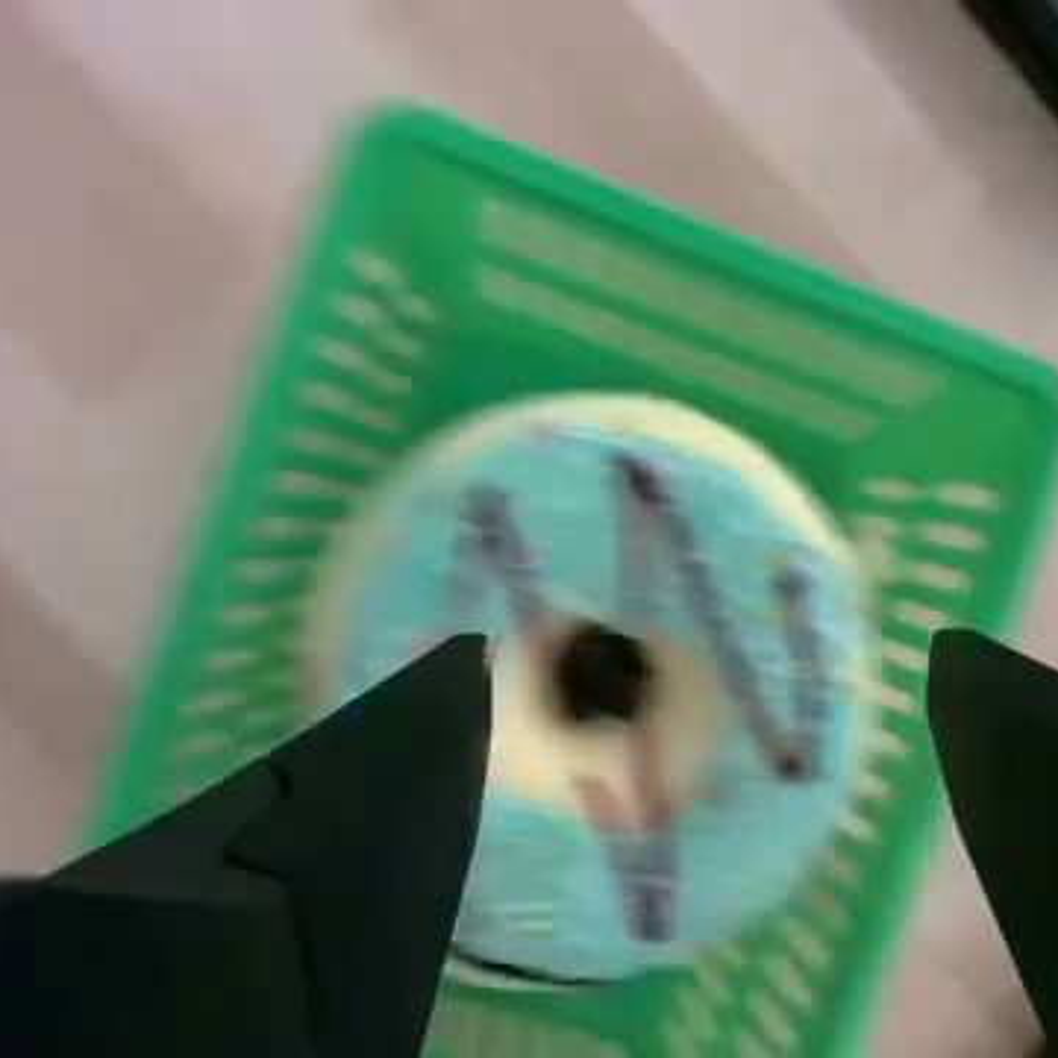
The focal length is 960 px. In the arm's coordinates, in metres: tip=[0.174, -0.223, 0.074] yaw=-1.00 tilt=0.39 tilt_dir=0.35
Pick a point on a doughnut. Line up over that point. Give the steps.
Doughnut: at (592, 530)
Spot straight below the gripper: (702, 660)
Error right in the image ≈ -0.015 m
Error up in the image ≈ 0.018 m
Image right, in the arm's axes = (cos(yaw), sin(yaw)) = (cos(-1.00), sin(-1.00)) = (0.540, -0.841)
Image up, in the arm's axes = (-sin(yaw), cos(yaw)) = (0.841, 0.540)
Move = error right × image right + error up × image up = -0.015 × (0.540, -0.841) + 0.018 × (0.841, 0.540) = (0.007, 0.022) m
New position = tip + move = (0.174, -0.223) + (0.007, 0.022) = (0.181, -0.201) m
Length of the move = √(0.007² + 0.022²) = 0.023 m
Lined up before moving (within 0.02 m)? 0.023 ≥ 0.02, so no
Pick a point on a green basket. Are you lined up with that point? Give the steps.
Green basket: at (501, 280)
Spot straight below the gripper: (702, 660)
Error right in the image ≈ -0.028 m
Error up in the image ≈ 0.054 m
Image right, in the arm's axes = (cos(yaw), sin(yaw)) = (cos(-1.00), sin(-1.00)) = (0.540, -0.841)
Image up, in the arm's axes = (-sin(yaw), cos(yaw)) = (0.841, 0.540)
Move = error right × image right + error up × image up = -0.028 × (0.540, -0.841) + 0.054 × (0.841, 0.540) = (0.030, 0.053) m
New position = tip + move = (0.174, -0.223) + (0.030, 0.053) = (0.204, -0.170) m
Length of the move = √(0.030² + 0.053²) = 0.061 m
Lined up (within 0.02 m)? 0.061 ≥ 0.02, so no
